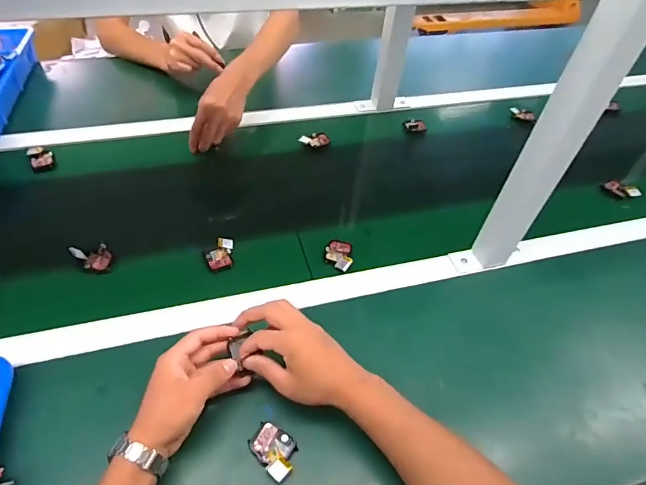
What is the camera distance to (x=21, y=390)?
455 mm

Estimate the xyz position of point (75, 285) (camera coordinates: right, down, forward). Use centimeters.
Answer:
(-30.7, 5.4, 52.5)

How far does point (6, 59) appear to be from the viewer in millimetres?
773

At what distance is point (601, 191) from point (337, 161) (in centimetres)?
47.7

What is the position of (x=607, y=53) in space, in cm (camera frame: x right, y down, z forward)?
(26.8, -17.8, 41.3)

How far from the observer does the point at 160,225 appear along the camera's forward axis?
2.670 ft

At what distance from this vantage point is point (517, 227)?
1.929 feet

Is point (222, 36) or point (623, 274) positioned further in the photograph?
point (222, 36)

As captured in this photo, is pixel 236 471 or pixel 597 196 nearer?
pixel 236 471

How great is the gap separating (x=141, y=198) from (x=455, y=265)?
567mm

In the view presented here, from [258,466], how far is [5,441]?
258mm

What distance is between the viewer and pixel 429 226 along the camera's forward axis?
0.743 m

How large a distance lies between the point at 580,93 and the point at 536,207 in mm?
155

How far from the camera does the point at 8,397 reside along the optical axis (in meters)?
0.442

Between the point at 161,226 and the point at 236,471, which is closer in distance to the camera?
the point at 236,471

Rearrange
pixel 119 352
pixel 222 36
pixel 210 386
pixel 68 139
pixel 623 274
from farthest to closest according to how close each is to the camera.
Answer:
1. pixel 222 36
2. pixel 68 139
3. pixel 623 274
4. pixel 119 352
5. pixel 210 386

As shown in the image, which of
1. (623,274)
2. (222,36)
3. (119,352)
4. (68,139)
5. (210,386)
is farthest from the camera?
(222,36)

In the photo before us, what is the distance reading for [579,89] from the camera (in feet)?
1.463

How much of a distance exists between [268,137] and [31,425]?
59.9 centimetres

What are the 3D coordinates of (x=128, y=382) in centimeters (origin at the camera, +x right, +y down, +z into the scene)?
(-24.7, 17.7, 53.7)

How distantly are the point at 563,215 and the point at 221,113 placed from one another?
67.9 centimetres

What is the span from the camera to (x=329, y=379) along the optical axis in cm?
43.0

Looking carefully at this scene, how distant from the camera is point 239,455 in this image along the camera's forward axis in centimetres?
44.6
